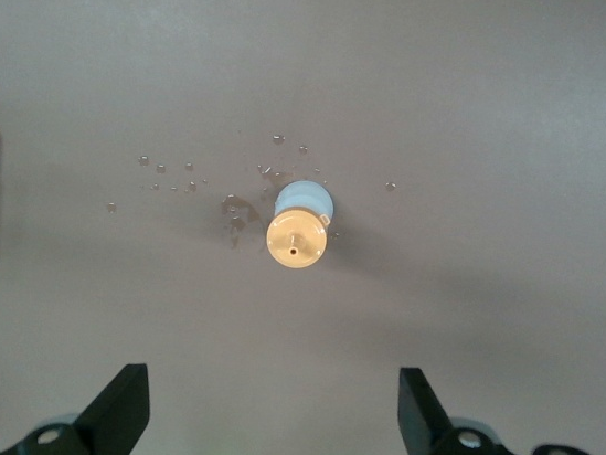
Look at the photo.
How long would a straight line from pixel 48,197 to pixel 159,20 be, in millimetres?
262
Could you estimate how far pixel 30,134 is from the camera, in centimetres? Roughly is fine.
52
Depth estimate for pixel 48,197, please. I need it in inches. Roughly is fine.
21
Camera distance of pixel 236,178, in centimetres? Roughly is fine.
53
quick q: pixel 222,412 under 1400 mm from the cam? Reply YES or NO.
YES.
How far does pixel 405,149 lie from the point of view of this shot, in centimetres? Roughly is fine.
51
